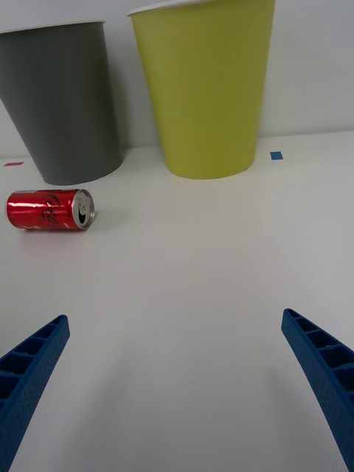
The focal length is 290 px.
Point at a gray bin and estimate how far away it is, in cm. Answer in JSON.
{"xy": [59, 94], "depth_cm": 42.0}
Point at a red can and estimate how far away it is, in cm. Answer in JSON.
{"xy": [71, 209], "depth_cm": 35.5}
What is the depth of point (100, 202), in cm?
44.8
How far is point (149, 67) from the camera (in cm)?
39.5
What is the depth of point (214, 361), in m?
0.217
